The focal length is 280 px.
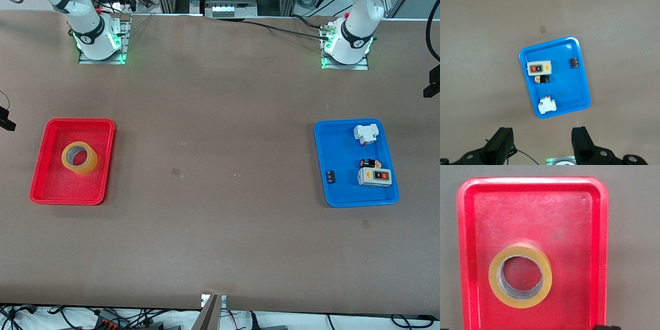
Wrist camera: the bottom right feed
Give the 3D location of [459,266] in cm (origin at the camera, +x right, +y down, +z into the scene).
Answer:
(-17.5, 3.7, 53.7)

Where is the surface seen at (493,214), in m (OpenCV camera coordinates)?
(-0.106, -0.061, 0.519)

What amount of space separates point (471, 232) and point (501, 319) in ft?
0.589

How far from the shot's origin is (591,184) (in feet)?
1.602

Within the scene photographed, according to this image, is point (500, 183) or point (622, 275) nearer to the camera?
point (500, 183)

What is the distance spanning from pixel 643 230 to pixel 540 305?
0.243 metres

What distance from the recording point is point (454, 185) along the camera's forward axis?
51.3cm

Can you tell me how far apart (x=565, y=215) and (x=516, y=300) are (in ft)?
0.581

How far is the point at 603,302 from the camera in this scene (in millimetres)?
519

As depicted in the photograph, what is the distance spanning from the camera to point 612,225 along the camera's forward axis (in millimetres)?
524

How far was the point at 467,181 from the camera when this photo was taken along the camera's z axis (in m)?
0.485

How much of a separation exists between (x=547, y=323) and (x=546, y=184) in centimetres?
26.7

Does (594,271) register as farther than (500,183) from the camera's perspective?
Yes

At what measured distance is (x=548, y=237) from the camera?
526mm

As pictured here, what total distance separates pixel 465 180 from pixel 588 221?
24.0cm

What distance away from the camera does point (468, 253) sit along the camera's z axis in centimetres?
51.2

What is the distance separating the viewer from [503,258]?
19.05 inches

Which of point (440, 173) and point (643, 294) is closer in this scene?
point (440, 173)

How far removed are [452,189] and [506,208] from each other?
0.107 metres

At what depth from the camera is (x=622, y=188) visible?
513 millimetres

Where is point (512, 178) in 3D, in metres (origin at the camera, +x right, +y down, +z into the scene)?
(-0.066, -0.122, 0.491)
